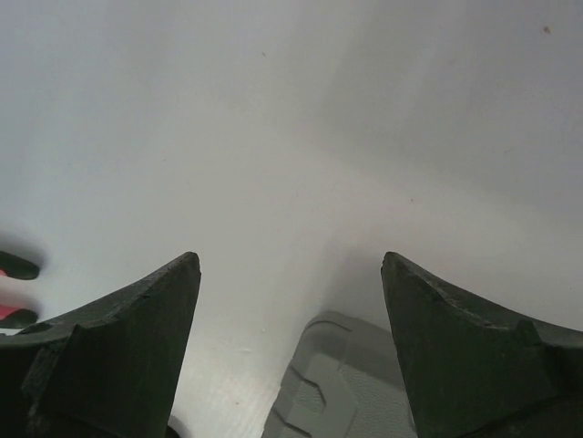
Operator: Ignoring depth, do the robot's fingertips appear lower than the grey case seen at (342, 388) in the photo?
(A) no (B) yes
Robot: (A)
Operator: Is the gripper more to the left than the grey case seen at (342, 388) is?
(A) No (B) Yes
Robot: (B)
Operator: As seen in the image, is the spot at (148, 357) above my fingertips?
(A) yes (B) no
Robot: (B)
